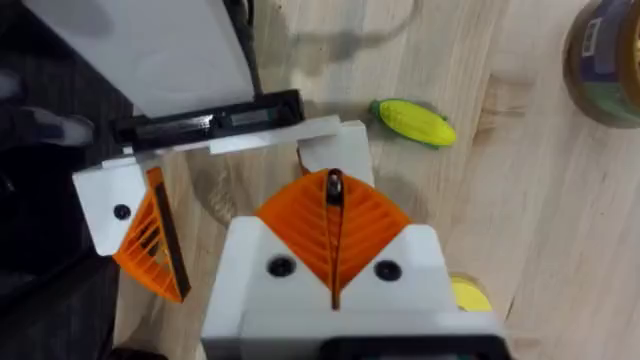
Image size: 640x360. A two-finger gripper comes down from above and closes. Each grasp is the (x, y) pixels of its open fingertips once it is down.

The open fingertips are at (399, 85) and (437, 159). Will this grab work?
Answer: Yes

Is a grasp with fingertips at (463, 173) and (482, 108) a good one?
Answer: No

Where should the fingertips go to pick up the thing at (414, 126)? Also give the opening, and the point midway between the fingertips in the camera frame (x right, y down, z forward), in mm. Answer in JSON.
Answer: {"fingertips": [[401, 146], [420, 96]], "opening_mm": 54, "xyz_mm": [89, -54, 378]}

